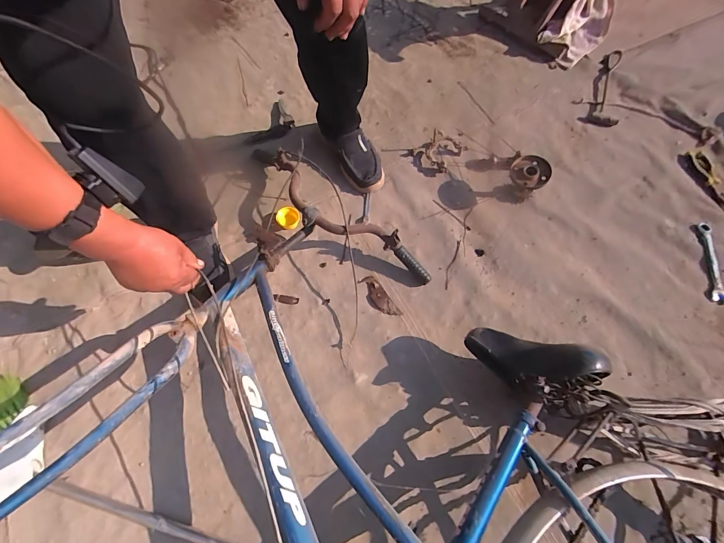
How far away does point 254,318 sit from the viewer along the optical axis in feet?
2.433

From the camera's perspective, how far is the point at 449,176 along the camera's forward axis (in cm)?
88.1

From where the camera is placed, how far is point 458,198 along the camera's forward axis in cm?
85.8

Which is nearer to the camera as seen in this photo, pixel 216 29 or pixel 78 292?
pixel 78 292

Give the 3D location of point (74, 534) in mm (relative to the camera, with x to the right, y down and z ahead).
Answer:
(-495, 453, 582)

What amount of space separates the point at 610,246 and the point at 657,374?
0.289 metres

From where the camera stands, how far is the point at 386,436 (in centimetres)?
65.8

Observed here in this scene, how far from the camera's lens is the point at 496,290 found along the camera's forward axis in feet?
2.473

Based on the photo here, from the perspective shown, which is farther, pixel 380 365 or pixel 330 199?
pixel 330 199

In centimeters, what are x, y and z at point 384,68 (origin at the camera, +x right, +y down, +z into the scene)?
(6.8, -62.2, 103.3)

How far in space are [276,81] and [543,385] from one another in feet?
3.427

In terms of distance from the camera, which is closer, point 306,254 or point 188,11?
point 306,254

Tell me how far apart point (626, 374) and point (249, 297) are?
0.791 m

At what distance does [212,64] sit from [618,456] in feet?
4.513

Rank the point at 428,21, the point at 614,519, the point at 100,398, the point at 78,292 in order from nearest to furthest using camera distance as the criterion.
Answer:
the point at 614,519 → the point at 100,398 → the point at 78,292 → the point at 428,21

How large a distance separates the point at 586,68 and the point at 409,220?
0.795 metres

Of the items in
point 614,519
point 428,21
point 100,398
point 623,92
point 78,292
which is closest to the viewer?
point 614,519

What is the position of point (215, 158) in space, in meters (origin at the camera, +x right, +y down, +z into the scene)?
(-0.380, -0.292, 0.873)

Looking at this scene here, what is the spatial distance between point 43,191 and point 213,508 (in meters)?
0.573

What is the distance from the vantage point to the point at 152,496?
0.607 m

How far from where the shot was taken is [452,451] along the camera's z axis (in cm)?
63.9

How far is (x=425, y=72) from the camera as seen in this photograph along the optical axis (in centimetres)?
101.6

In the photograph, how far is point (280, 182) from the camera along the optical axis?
2.875 ft
